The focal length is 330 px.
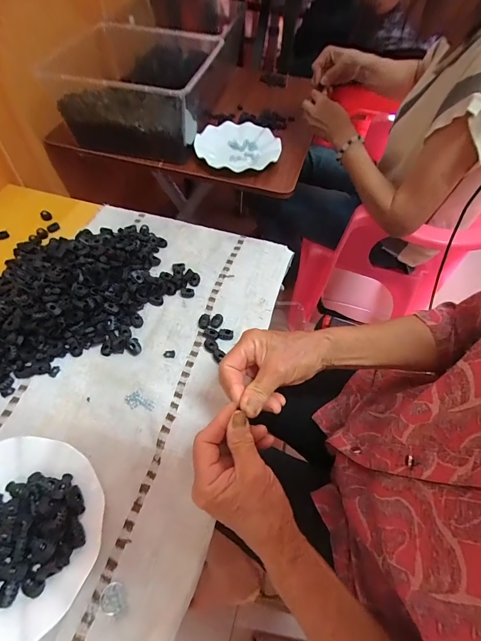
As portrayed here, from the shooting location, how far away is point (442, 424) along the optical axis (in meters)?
0.281

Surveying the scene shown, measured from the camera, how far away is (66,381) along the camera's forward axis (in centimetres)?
43.4

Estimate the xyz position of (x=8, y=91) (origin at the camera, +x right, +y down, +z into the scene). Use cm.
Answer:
(-45.2, -44.8, 63.9)

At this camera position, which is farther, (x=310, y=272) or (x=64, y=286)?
(x=310, y=272)

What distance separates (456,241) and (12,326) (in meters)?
0.783

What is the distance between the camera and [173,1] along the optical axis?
1002 mm

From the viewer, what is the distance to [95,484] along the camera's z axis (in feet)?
1.177

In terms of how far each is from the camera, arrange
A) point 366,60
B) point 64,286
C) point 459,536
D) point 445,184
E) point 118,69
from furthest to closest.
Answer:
point 118,69
point 366,60
point 445,184
point 64,286
point 459,536

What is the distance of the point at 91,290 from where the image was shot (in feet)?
1.557

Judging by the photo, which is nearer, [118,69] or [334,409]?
[334,409]

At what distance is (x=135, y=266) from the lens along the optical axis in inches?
20.72

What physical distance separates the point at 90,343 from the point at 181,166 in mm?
420

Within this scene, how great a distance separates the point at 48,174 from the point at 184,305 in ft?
1.802

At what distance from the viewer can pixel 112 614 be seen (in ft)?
1.002

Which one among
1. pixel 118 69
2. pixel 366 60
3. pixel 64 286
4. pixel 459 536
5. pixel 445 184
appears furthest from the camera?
pixel 118 69

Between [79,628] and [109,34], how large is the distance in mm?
1034

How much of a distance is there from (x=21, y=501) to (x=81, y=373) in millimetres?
153

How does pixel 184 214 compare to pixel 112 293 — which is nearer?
pixel 112 293

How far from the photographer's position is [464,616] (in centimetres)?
20.9

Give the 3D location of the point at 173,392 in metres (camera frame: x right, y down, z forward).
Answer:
(-0.089, 0.096, 0.434)

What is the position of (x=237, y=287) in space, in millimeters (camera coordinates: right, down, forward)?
(-6, -56, 551)

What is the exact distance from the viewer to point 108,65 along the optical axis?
0.820 m

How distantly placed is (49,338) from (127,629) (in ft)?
1.104
